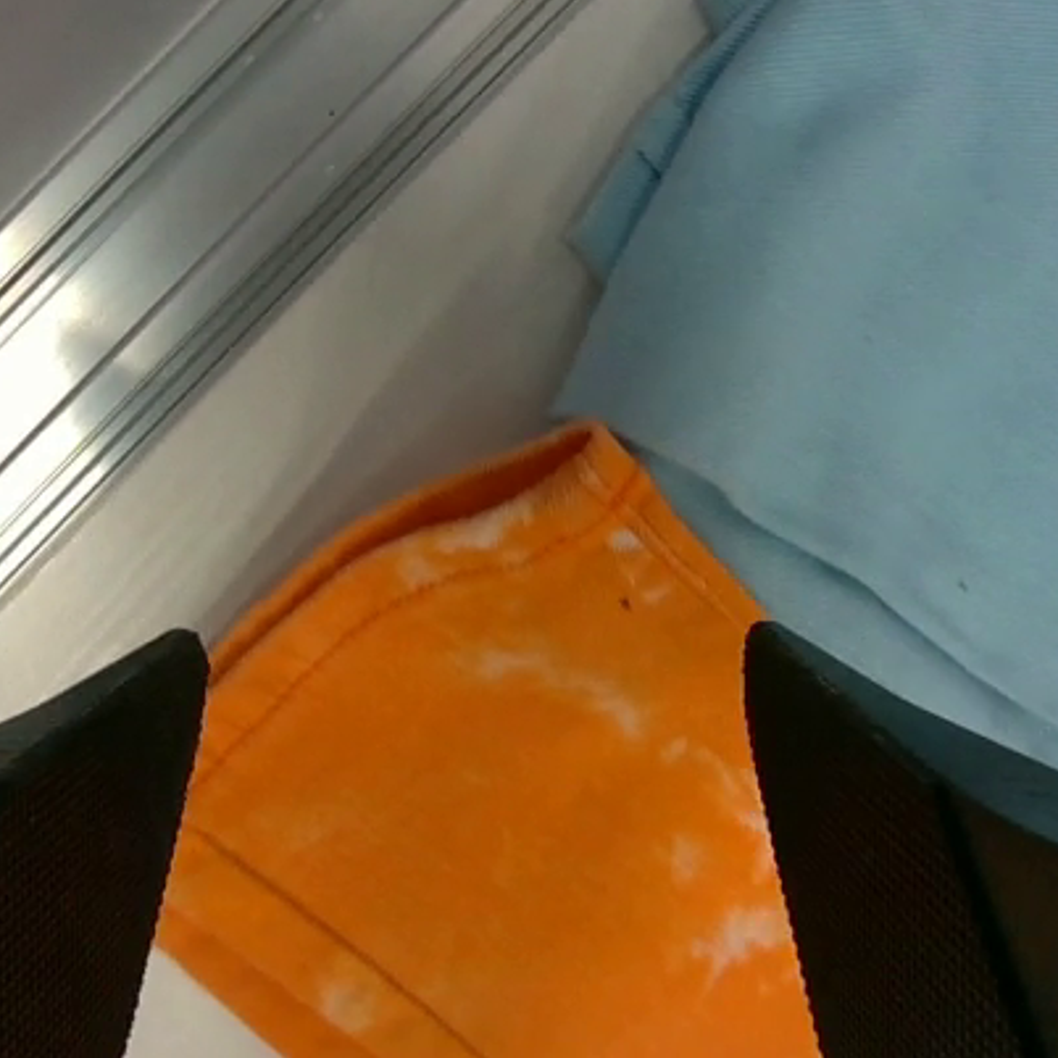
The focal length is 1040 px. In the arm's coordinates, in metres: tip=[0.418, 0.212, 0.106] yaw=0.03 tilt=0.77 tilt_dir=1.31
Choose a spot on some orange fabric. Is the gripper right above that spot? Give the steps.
Orange fabric: at (475, 877)
Going straight down, the gripper lands at: (379, 561)
Offset right in the picture ≈ 0.026 m
Offset up in the picture ≈ -0.086 m
Picture right, in the arm's axes = (cos(yaw), sin(yaw)) = (cos(0.03), sin(0.03)) = (1.000, 0.030)
Picture up, in the arm's axes = (-sin(yaw), cos(yaw)) = (-0.030, 1.000)
Move = offset right * picture right + offset up * picture up = 0.026 * (1.000, 0.030) + (-0.086) * (-0.030, 1.000) = (0.029, -0.085) m
New position = tip + move = (0.418, 0.212) + (0.029, -0.085) = (0.447, 0.127) m
Distance to move = sqrt(0.029^2 + (-0.085)^2) = 0.090 m
Lined up (within 0.02 m)? 0.090 >= 0.02, so no
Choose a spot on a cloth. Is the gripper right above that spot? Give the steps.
Cloth: at (943, 343)
Going straight down, the gripper lands at: (379, 561)
Offset right in the picture ≈ 0.129 m
Offset up in the picture ≈ 0.045 m
Picture right, in the arm's axes = (cos(yaw), sin(yaw)) = (cos(0.03), sin(0.03)) = (1.000, 0.030)
Picture up, in the arm's axes = (-sin(yaw), cos(yaw)) = (-0.030, 1.000)
Move = offset right * picture right + offset up * picture up = 0.129 * (1.000, 0.030) + 0.045 * (-0.030, 1.000) = (0.128, 0.049) m
New position = tip + move = (0.418, 0.212) + (0.128, 0.049) = (0.546, 0.261) m
Distance to move = sqrt(0.128^2 + 0.049^2) = 0.137 m
Lined up (within 0.02 m)? 0.137 >= 0.02, so no
